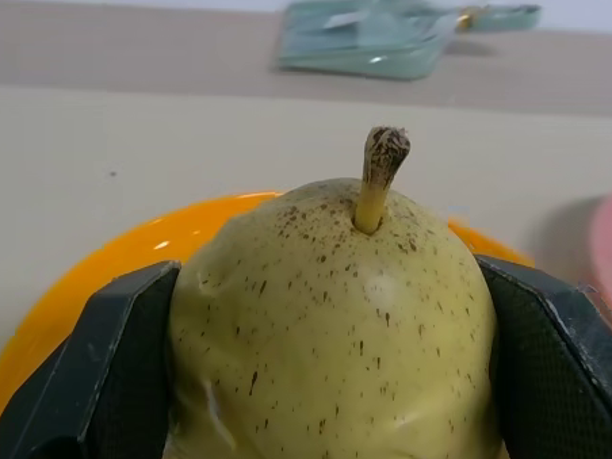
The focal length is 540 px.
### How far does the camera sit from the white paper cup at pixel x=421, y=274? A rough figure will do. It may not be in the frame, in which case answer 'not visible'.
not visible

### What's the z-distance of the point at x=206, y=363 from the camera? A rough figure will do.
approximately 8 cm

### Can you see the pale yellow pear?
yes

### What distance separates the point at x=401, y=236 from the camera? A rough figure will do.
approximately 8 cm

